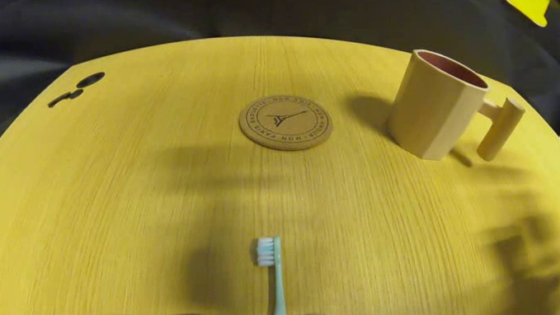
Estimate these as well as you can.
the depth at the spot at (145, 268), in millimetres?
About 146 millimetres
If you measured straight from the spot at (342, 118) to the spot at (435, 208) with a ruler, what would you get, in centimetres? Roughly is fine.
About 15 centimetres
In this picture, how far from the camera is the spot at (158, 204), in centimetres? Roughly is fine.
About 19 centimetres
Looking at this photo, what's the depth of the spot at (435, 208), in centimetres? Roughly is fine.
About 21 centimetres
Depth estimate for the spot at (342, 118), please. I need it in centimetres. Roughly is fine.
About 29 centimetres
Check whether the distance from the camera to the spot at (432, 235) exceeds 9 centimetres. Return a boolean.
True
